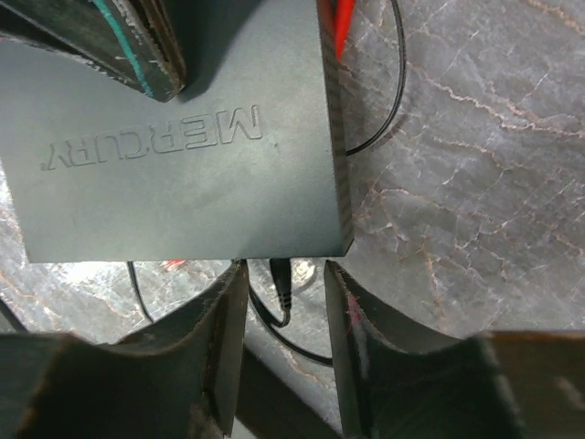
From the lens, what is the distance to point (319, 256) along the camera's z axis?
0.12 metres

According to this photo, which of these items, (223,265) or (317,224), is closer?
(317,224)

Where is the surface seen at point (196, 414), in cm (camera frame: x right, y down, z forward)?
(-1.8, 3.6, 6.7)

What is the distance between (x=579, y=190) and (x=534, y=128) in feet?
0.09

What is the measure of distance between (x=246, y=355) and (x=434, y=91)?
0.510ft

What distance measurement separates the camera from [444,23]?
4.97 inches

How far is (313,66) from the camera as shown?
108 mm

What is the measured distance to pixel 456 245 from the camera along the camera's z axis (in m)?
0.15

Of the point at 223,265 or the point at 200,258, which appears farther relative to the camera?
the point at 223,265

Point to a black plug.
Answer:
[279, 293]

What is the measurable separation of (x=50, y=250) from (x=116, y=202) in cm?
5.1

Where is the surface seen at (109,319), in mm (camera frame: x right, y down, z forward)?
(-114, 62, 223)

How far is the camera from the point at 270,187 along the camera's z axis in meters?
0.12

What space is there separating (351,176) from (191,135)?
6.7cm

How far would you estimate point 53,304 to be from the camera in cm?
23.5

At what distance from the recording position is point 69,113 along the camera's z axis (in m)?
0.15

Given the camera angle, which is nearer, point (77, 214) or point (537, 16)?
point (537, 16)

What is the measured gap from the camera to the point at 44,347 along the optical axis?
0.110 ft
